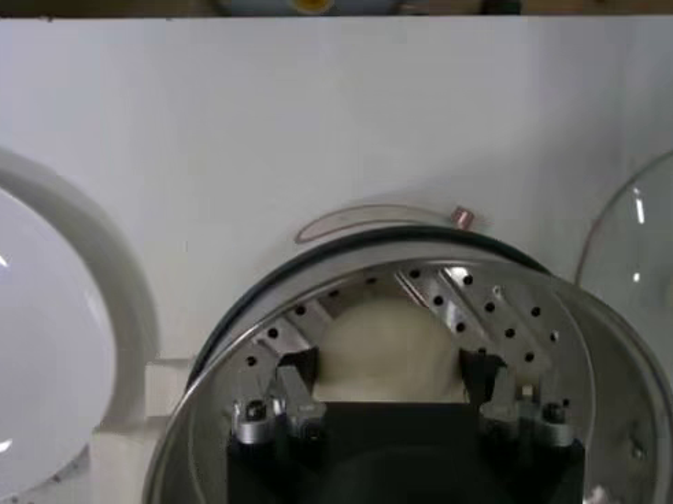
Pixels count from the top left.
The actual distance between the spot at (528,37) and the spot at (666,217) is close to 9.1 inches.
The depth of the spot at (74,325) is 15.9 inches.
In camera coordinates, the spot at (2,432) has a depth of 16.9 inches.
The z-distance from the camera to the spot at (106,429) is 9.4 inches.
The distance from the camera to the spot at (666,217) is 17.2 inches.
